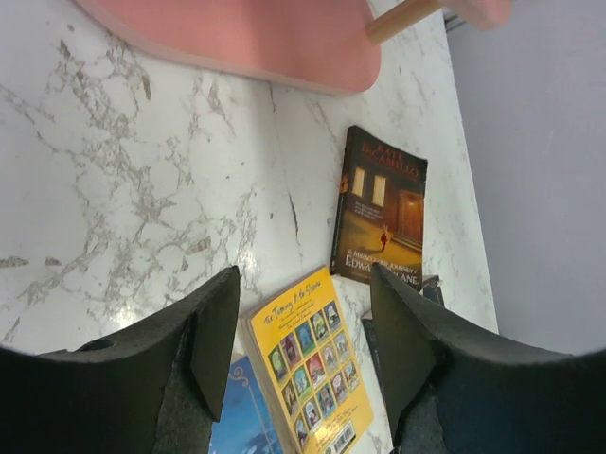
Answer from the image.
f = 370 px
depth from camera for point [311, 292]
39.3 cm.
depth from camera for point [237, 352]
32.6 cm.
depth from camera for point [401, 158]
50.7 cm.
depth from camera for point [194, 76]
33.3 cm.
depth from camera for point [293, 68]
38.6 cm.
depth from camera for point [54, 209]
24.6 cm.
